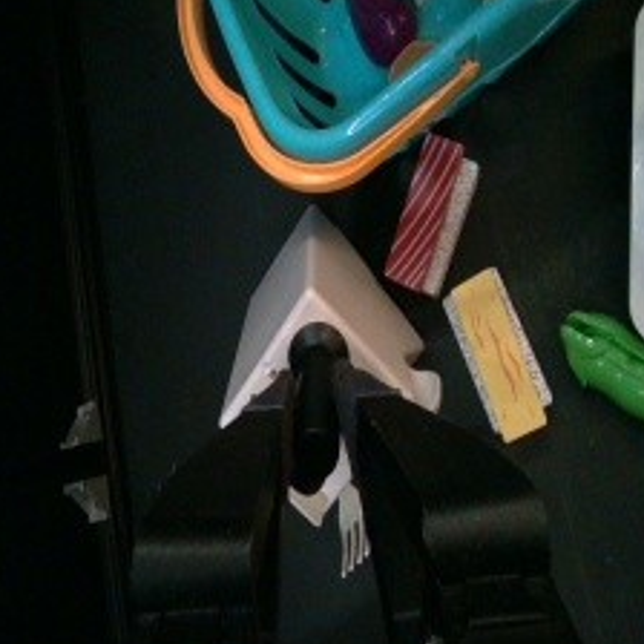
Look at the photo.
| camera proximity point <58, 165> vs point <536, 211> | point <536, 211> |
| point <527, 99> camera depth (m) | 0.304 |
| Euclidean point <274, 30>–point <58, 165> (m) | 0.248 |
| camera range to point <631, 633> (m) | 0.271 |
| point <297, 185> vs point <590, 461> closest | point <297, 185> |
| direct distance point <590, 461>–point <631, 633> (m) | 0.075 |
